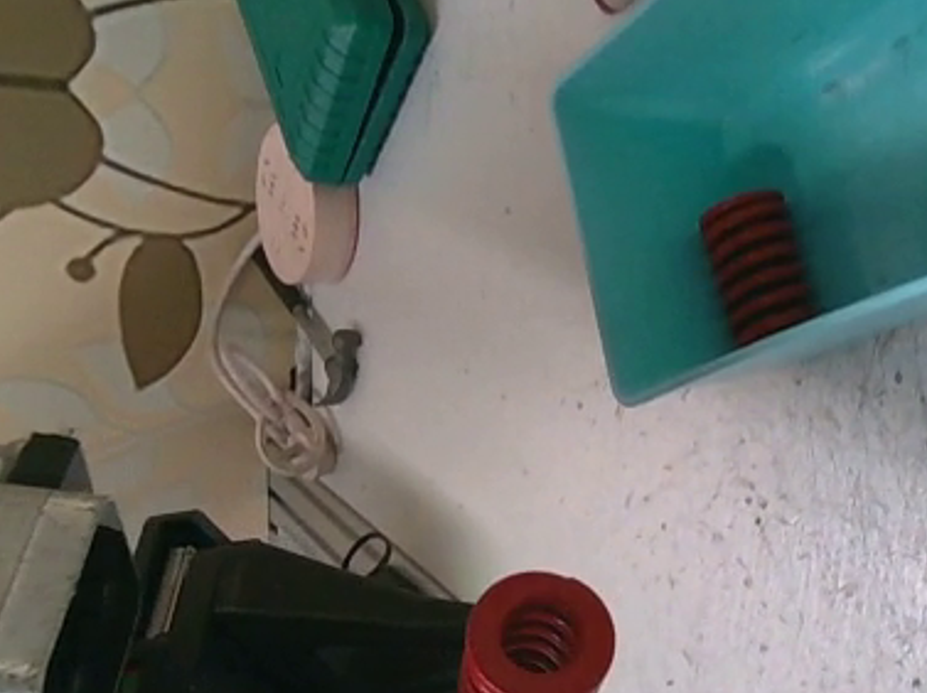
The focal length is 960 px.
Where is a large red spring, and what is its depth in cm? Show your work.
Location: (542, 632)
Endpoints: (462, 657), (604, 677)
Apparent span = sqrt((604 - 462)^2 + (677 - 657)^2) = 143 px
Real span ≈ 2.8 cm
Distance = focal length * real span / apparent span = 960 * 2.8 / 143 = 18.8 cm
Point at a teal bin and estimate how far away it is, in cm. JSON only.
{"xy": [879, 57], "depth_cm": 29.0}
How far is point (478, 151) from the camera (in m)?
0.476
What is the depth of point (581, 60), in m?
0.295
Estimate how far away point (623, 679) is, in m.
0.444
